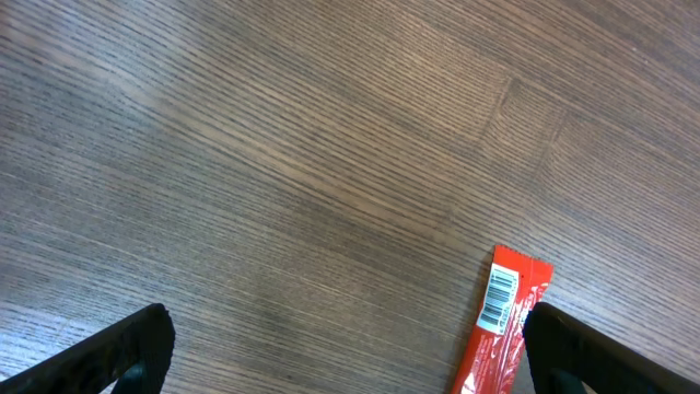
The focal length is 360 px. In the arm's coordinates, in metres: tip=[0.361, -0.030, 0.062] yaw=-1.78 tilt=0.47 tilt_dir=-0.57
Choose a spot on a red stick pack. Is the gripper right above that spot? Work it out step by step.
Red stick pack: at (521, 274)
Going straight down, the gripper lands at: (322, 265)
Gap right in the image ≈ 0.102 m
Gap up in the image ≈ -0.006 m
Image right, in the arm's axes = (cos(yaw), sin(yaw)) = (cos(-1.78), sin(-1.78)) = (-0.208, -0.978)
Image up, in the arm's axes = (-sin(yaw), cos(yaw)) = (0.978, -0.208)
Move = gap right * image right + gap up * image up = 0.102 * (-0.208, -0.978) + (-0.006) * (0.978, -0.208) = (-0.027, -0.099) m
New position = tip + move = (0.361, -0.030) + (-0.027, -0.099) = (0.334, -0.129) m
Distance to move = sqrt((-0.027)^2 + (-0.099)^2) = 0.103 m
Lined up (within 0.02 m)? 0.103 >= 0.02, so no
